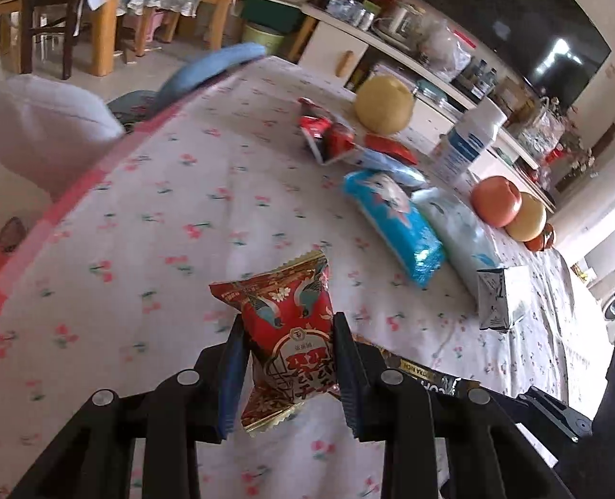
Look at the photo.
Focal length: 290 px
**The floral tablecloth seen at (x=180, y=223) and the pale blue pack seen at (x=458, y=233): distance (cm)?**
25.5 cm

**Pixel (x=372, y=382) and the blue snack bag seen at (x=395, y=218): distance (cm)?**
17.0 cm

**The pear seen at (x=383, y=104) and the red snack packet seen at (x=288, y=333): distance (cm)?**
32.2 cm

